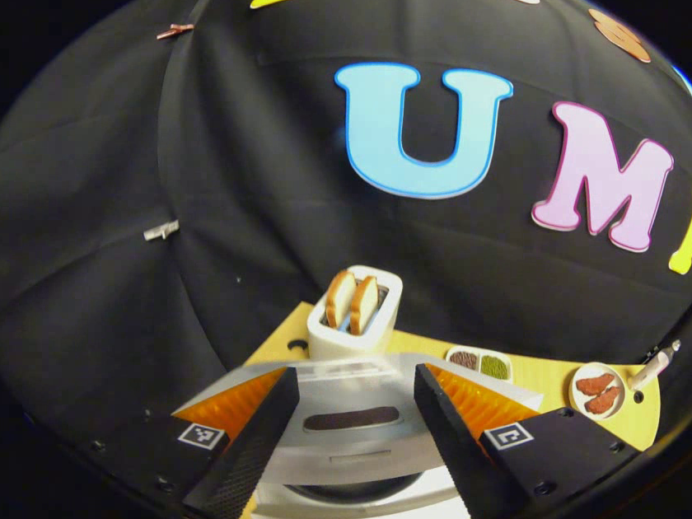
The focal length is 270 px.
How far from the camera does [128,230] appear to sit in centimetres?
52.5

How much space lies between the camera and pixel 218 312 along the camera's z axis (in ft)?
2.632

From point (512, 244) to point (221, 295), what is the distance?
32.55 inches

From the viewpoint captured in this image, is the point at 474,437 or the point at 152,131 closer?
the point at 474,437

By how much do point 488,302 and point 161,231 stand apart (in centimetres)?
87.9

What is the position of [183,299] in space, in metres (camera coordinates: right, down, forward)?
(-0.536, 0.149, 0.741)

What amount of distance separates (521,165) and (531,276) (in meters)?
0.272

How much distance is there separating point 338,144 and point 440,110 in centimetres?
21.6

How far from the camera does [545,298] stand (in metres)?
0.481

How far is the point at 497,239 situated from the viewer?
0.467 m

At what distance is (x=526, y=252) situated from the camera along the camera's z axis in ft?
1.495

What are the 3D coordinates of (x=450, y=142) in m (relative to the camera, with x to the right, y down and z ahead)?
(0.189, -0.242, 0.411)

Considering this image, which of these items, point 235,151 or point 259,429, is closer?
point 259,429

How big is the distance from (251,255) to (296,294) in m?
0.181

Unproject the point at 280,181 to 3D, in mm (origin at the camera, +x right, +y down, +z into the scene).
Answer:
(-150, -200, 563)

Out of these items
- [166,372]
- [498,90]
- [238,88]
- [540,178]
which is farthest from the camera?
[166,372]

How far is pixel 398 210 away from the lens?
51.8 centimetres

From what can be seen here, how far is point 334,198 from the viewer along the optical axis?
556 millimetres

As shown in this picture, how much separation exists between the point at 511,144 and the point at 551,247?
0.253 m

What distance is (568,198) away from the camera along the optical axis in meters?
0.363

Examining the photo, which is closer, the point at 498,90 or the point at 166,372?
the point at 498,90

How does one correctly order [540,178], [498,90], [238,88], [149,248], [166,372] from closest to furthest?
[498,90]
[540,178]
[238,88]
[149,248]
[166,372]

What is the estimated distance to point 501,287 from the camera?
51.4 centimetres
